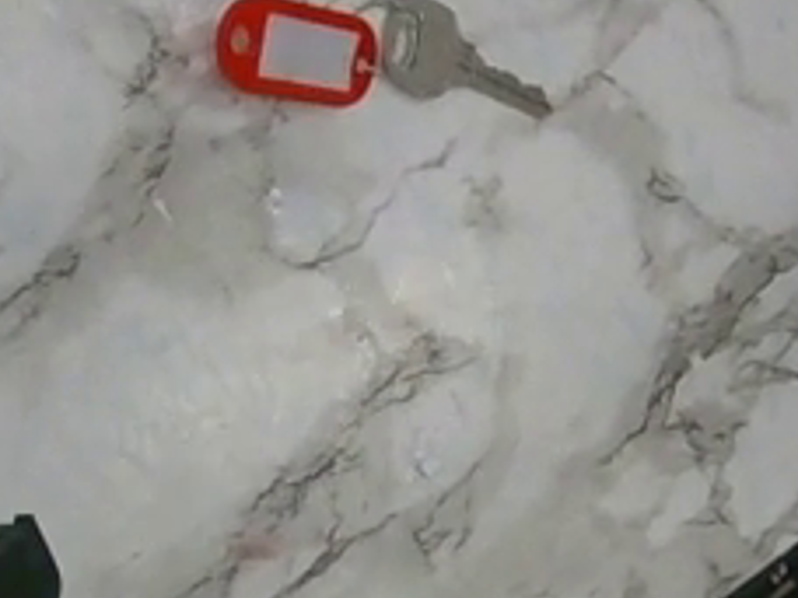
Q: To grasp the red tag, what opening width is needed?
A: 2.1cm.
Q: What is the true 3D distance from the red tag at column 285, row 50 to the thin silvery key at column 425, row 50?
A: 4.3cm.
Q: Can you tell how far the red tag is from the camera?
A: 31.3cm.
